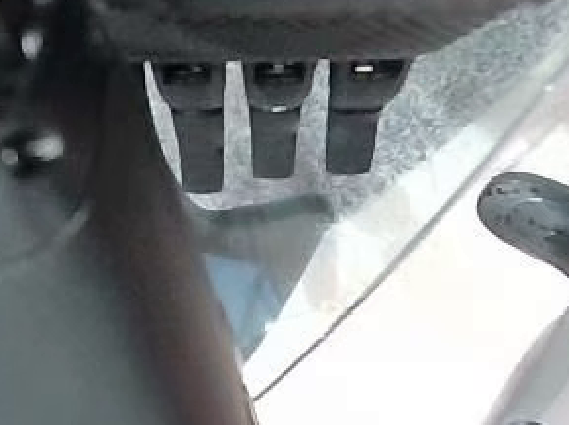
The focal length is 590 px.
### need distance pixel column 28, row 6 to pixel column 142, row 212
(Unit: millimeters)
About 22 millimeters.

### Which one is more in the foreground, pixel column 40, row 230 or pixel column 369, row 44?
Pixel column 40, row 230.

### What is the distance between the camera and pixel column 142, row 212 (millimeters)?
About 61 millimeters.

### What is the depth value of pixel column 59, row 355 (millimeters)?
About 55 millimeters.

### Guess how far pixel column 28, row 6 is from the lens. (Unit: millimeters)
About 52 millimeters.

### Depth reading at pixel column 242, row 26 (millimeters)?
About 68 millimeters.

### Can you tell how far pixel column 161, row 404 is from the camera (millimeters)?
About 65 millimeters.

